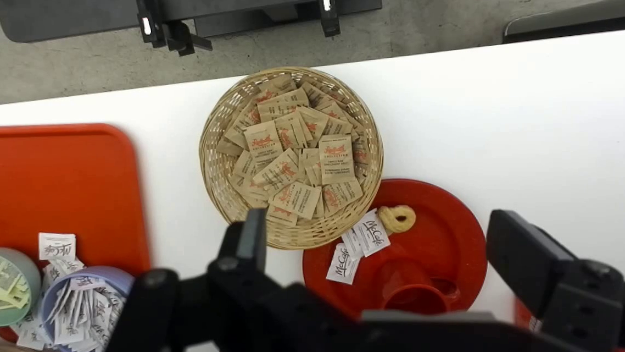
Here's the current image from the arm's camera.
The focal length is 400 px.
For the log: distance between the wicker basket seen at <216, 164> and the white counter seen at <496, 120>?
386 mm
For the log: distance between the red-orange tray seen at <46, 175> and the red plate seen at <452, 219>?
619 mm
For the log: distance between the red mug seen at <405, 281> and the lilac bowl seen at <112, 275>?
441 mm
